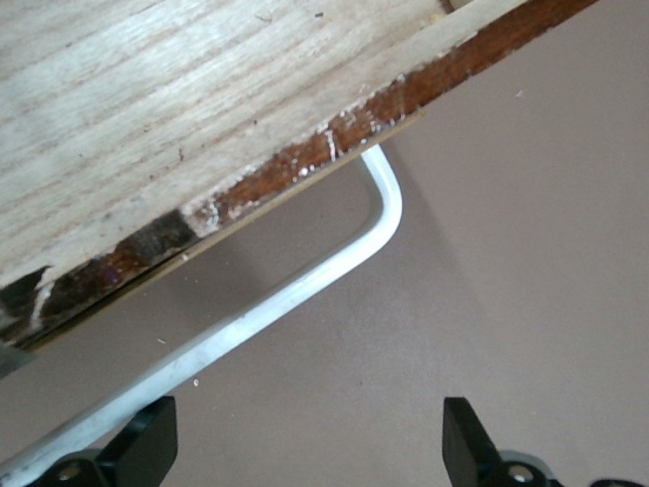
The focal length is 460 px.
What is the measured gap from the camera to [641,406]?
1.149 feet

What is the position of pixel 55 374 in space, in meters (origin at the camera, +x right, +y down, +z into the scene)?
(-0.153, 0.075, 0.260)

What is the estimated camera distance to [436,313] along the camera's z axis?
311 mm

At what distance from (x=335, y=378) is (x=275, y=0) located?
0.22m

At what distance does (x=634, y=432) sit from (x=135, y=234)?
405 millimetres

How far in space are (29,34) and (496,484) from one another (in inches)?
7.59

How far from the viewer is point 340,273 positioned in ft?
0.53

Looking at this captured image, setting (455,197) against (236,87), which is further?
(455,197)

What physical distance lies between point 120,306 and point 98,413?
0.452 feet

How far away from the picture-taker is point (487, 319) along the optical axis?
1.049 ft

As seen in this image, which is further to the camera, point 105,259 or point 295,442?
point 295,442

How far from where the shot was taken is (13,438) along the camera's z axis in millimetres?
256

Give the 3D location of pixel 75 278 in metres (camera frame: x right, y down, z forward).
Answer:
(-0.060, 0.008, 0.111)

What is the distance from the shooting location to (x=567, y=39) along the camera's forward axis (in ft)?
1.08

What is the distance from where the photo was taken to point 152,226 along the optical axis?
11.4 cm

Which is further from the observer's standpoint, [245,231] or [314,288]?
[245,231]

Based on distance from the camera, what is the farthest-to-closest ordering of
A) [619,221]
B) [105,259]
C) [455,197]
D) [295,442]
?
1. [619,221]
2. [455,197]
3. [295,442]
4. [105,259]

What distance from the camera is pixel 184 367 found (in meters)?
0.15

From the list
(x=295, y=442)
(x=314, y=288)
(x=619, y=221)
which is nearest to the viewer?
(x=314, y=288)

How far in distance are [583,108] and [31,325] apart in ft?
1.20

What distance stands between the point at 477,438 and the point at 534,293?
0.771 feet

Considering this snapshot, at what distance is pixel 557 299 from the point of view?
33.2cm

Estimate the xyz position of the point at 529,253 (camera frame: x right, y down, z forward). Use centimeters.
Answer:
(14.9, 0.7, 32.6)
